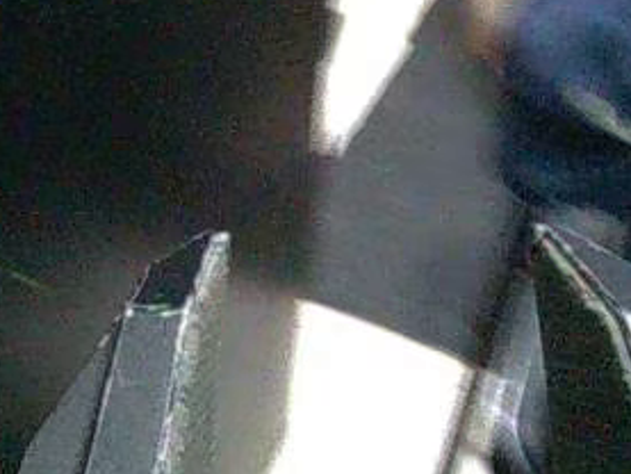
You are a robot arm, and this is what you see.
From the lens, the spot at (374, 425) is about 0.98 metres away.
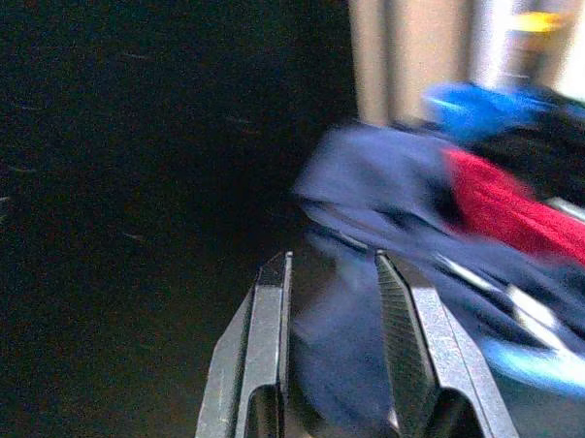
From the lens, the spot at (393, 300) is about 0.09 metres away.
